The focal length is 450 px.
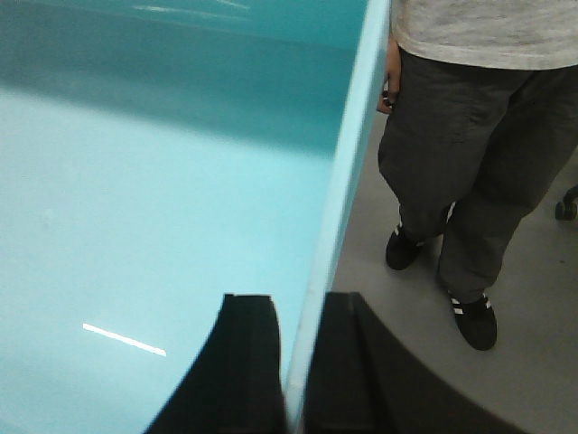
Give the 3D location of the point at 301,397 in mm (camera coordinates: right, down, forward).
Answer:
(2, 38, 88)

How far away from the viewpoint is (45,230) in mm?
234

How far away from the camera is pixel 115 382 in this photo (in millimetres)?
219

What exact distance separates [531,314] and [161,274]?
1.29m

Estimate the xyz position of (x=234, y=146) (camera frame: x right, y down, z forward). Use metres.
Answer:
(-0.027, -0.027, 0.221)

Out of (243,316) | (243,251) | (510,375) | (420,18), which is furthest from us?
(510,375)

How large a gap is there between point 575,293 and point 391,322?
21.58 inches

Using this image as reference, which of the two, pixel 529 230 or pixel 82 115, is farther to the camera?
pixel 529 230

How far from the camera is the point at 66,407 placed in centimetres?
22.3

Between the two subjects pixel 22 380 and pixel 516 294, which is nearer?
pixel 22 380

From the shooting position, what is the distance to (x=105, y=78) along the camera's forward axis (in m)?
0.23

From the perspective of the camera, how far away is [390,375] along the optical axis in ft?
0.26

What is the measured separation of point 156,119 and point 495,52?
0.54 m

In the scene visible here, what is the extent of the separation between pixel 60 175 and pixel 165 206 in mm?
61

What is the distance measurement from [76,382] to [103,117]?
0.13m

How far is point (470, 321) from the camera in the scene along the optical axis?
1183 mm

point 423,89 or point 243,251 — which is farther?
point 423,89

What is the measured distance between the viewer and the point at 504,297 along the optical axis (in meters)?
1.30

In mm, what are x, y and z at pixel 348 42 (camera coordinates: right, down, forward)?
(30, -80, 225)

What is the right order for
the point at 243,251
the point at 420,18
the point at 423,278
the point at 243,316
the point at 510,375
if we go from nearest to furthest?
the point at 243,316
the point at 243,251
the point at 420,18
the point at 510,375
the point at 423,278

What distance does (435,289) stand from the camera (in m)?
1.34

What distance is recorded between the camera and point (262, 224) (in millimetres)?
216

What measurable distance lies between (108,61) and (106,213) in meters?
0.08
